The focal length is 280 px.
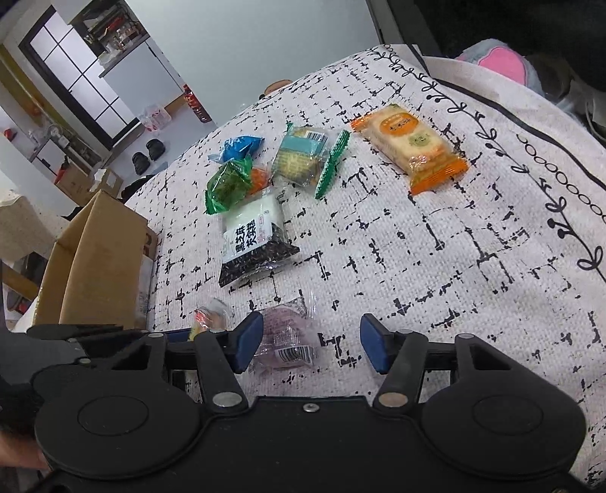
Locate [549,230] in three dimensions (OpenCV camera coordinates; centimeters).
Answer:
(14.7, -1.2, 12.8)

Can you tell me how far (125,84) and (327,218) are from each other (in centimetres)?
265.2

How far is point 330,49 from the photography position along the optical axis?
3.694 ft

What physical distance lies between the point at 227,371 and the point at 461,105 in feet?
0.795

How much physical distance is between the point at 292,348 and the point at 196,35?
134.7 cm

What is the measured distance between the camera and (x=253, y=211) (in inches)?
8.97

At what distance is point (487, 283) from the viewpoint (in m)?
0.140

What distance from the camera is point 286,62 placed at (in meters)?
1.134

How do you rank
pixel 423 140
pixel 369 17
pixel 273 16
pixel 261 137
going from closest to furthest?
pixel 423 140
pixel 261 137
pixel 273 16
pixel 369 17

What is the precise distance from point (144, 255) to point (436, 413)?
320 millimetres

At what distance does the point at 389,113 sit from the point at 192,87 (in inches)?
50.07

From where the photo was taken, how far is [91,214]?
22.8cm

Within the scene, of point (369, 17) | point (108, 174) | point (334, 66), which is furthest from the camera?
point (108, 174)

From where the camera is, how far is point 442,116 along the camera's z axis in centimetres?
20.0

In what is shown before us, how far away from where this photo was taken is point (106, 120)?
7.489ft

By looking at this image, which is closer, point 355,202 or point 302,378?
point 302,378

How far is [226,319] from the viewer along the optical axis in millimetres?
215

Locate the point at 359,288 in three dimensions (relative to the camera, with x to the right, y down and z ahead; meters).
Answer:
(0.032, 0.026, 0.187)

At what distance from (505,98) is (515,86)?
0.058 feet

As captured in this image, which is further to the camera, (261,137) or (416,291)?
(261,137)

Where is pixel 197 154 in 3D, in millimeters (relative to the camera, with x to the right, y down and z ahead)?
(-171, -144, 385)

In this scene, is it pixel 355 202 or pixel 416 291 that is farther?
pixel 355 202

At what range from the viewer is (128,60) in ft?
5.227
